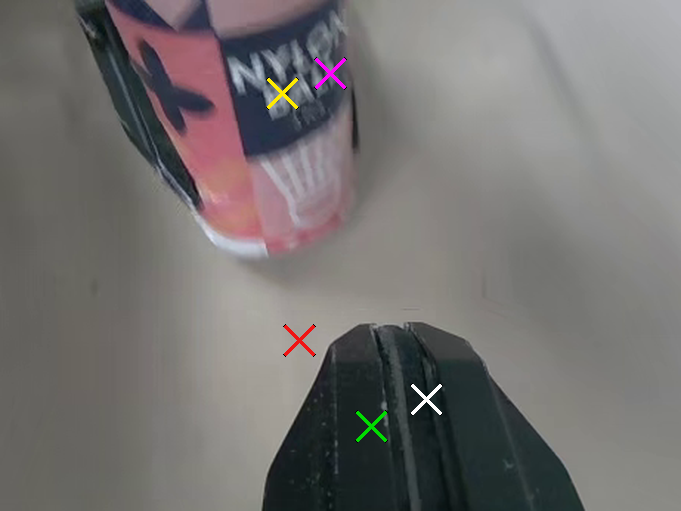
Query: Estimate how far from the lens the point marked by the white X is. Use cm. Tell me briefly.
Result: Roughly 6.8cm from the viewpoint.
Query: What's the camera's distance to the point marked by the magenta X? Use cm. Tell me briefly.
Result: Somewhere near 16.8cm.
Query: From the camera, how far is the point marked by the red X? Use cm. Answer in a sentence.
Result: That's 21.6cm.
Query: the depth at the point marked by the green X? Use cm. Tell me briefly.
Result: Maybe 6.4cm.
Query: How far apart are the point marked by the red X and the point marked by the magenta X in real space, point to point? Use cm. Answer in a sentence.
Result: I get 9.8cm.
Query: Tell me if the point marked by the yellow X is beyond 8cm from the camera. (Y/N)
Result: Y
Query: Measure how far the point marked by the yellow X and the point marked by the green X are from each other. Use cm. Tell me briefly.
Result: Somewhere around 11.8cm.
